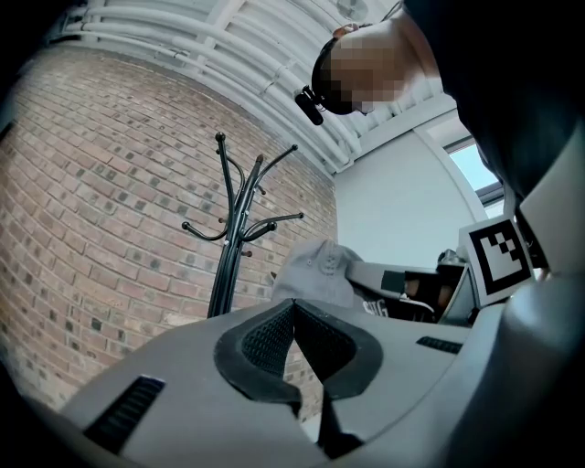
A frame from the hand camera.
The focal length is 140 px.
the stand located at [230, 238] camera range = 12.1 inches.
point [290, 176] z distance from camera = 40.0 inches.
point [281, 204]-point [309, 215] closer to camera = Point [281, 204].
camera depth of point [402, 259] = 31.9 inches.
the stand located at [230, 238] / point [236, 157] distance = 25.2 inches.
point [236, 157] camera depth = 28.3 inches.
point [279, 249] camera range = 29.7 inches.
